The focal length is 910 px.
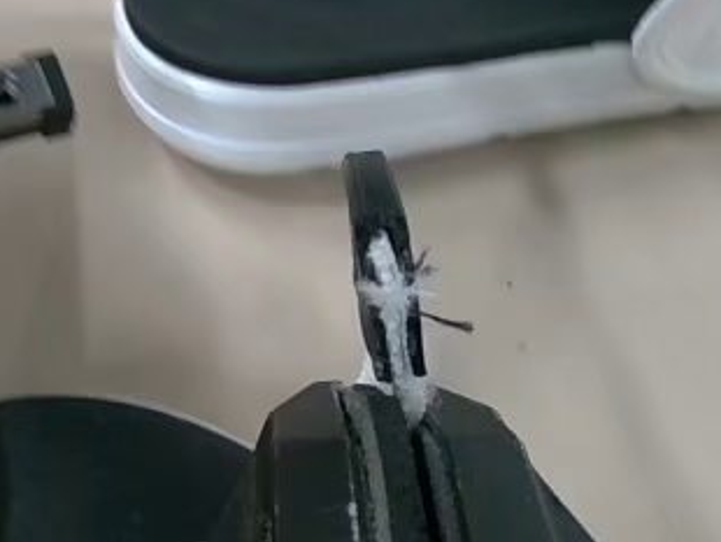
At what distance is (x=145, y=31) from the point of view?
8.22 inches

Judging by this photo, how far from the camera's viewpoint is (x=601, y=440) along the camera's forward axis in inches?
7.79

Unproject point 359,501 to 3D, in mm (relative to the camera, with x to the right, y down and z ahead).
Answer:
(0, 17, 68)

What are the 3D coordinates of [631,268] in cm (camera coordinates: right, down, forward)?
(6.6, 0.0, 22.7)

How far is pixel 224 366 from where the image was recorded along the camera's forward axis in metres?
0.20

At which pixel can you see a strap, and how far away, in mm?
(380, 252), 99 mm

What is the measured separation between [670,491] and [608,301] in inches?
1.93

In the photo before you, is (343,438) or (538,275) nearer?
(343,438)

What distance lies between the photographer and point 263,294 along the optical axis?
21.1cm

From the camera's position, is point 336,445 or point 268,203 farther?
point 268,203

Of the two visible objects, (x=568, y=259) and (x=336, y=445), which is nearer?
(x=336, y=445)

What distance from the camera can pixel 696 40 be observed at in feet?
0.72

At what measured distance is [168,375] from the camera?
0.643 ft

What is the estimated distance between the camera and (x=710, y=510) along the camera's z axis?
190mm

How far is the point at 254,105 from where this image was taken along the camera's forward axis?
0.674 ft

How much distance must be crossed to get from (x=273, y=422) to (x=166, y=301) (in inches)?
5.28

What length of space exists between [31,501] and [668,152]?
0.19m

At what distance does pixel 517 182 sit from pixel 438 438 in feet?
0.57
